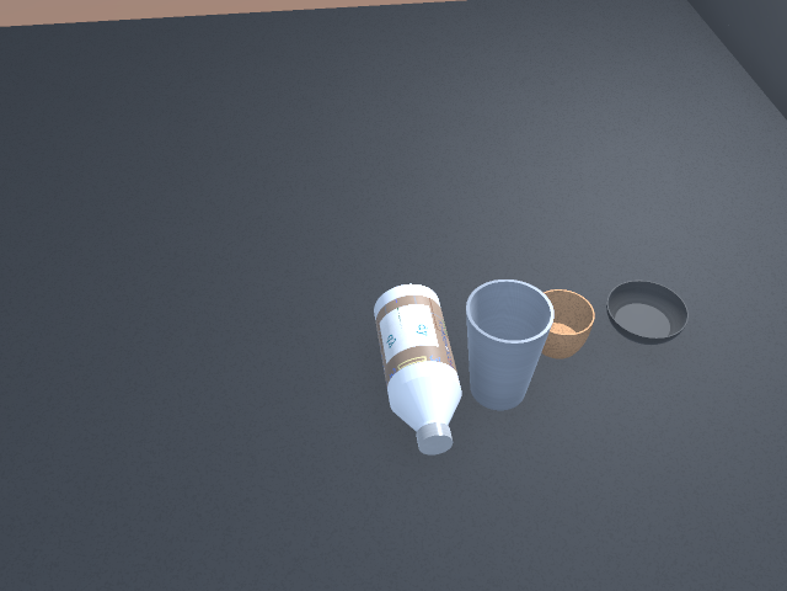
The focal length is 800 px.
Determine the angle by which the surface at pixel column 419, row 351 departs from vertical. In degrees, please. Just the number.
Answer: 87
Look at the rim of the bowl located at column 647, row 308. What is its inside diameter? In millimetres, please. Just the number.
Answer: 78
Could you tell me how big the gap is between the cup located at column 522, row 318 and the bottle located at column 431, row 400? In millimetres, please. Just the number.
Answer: 13
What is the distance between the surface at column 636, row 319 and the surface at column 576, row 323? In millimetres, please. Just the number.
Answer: 65
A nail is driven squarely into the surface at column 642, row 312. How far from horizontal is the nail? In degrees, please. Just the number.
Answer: 90
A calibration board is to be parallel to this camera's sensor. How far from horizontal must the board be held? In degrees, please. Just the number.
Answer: 44
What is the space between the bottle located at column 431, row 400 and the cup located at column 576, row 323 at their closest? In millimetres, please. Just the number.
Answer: 85
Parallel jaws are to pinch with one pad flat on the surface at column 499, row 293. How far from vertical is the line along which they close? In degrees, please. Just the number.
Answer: 84
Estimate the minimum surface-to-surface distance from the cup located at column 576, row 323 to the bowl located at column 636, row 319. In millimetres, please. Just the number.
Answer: 22
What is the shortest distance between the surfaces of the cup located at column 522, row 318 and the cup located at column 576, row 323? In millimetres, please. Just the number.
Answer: 26
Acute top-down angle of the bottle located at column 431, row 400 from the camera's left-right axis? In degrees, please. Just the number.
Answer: 82
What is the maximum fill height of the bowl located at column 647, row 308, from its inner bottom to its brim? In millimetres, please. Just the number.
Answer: 22
